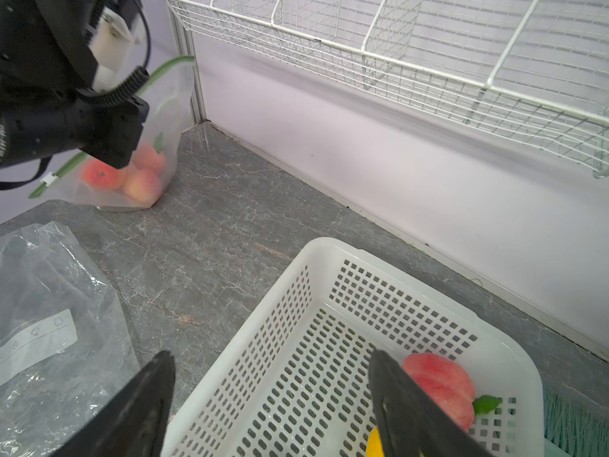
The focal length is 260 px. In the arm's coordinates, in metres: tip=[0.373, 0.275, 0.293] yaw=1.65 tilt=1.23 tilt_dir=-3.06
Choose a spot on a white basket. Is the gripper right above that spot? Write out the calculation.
White basket: at (281, 398)
Where the gripper would land: (268, 446)
Error right in the image ≈ 0.017 m
Error up in the image ≈ 0.044 m
Image right, in the arm's axes = (cos(yaw), sin(yaw)) = (cos(1.65), sin(1.65)) = (-0.079, 0.997)
Image up, in the arm's axes = (-sin(yaw), cos(yaw)) = (-0.997, -0.079)
Move = error right × image right + error up × image up = 0.017 × (-0.079, 0.997) + 0.044 × (-0.997, -0.079) = (-0.045, 0.013) m
New position = tip + move = (0.373, 0.275) + (-0.045, 0.013) = (0.328, 0.288) m
Distance to move = √((-0.045)² + 0.013²) = 0.047 m
Lined up (within 0.02 m)? 0.047 ≥ 0.02, so no
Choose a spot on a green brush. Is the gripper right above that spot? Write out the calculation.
Green brush: at (563, 430)
Where the gripper would land: (268, 446)
Error right in the image ≈ 0.352 m
Error up in the image ≈ 0.017 m
Image right, in the arm's axes = (cos(yaw), sin(yaw)) = (cos(1.65), sin(1.65)) = (-0.079, 0.997)
Image up, in the arm's axes = (-sin(yaw), cos(yaw)) = (-0.997, -0.079)
Move = error right × image right + error up × image up = 0.352 × (-0.079, 0.997) + 0.017 × (-0.997, -0.079) = (-0.045, 0.350) m
New position = tip + move = (0.373, 0.275) + (-0.045, 0.350) = (0.328, 0.625) m
Distance to move = √((-0.045)² + 0.350²) = 0.353 m
Lined up (within 0.02 m)? 0.353 ≥ 0.02, so no
